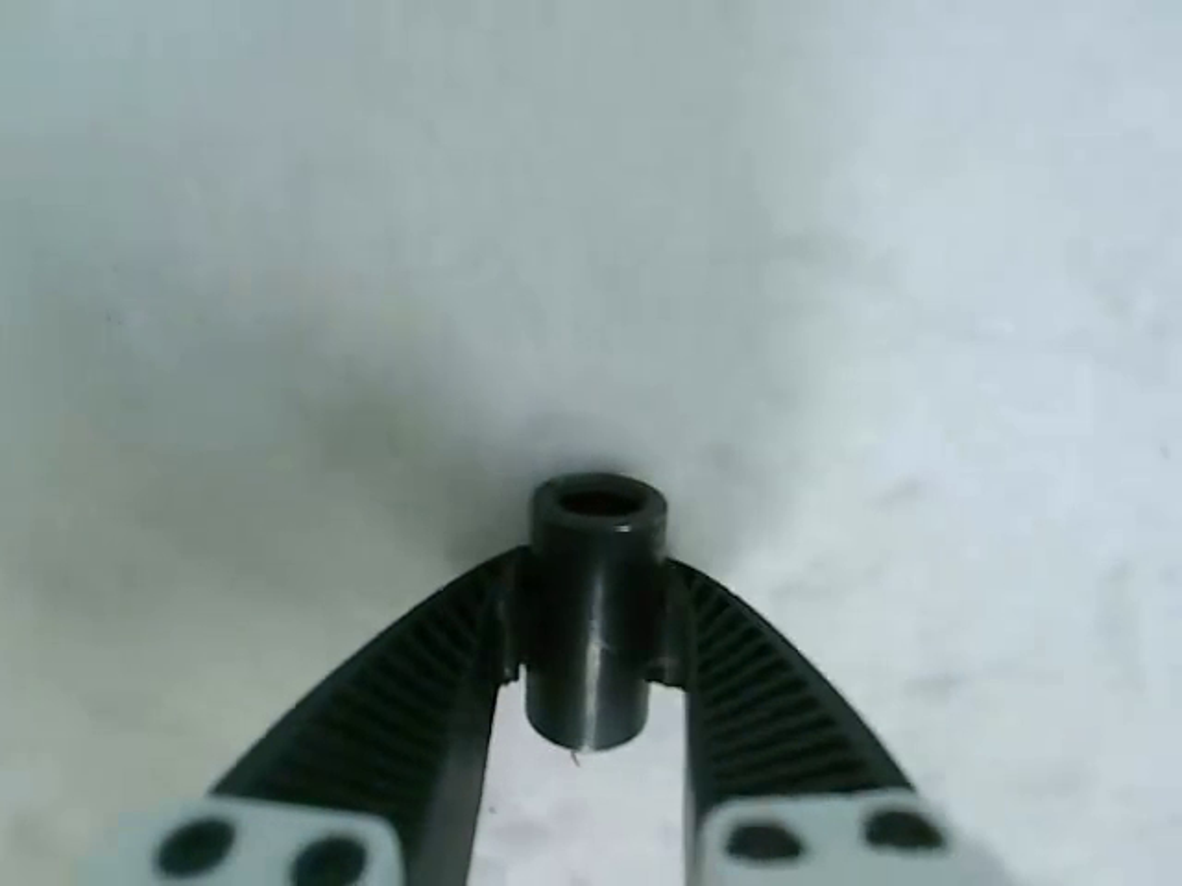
In the real world, how long is the black sleeve?

approx. 4.2 centimeters

Does the black sleeve stretch wider than 5 centimeters? Reply YES or NO.

NO

